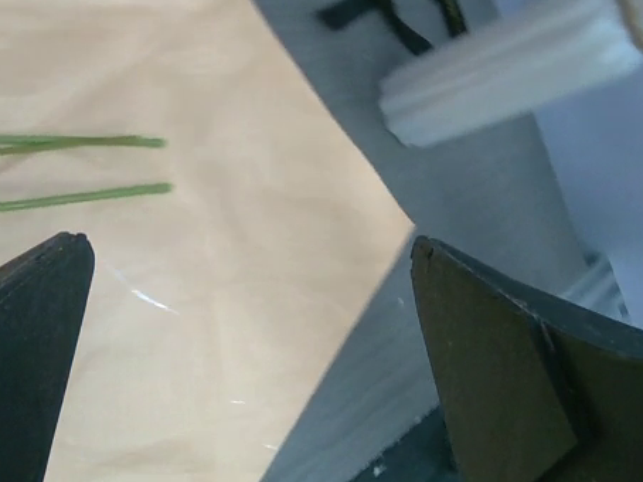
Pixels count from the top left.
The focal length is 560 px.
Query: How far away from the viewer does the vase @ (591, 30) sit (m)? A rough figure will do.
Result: 0.38 metres
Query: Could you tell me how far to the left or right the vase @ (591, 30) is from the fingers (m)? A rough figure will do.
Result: 0.23 metres to the right
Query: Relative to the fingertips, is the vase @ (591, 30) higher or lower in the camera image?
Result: higher
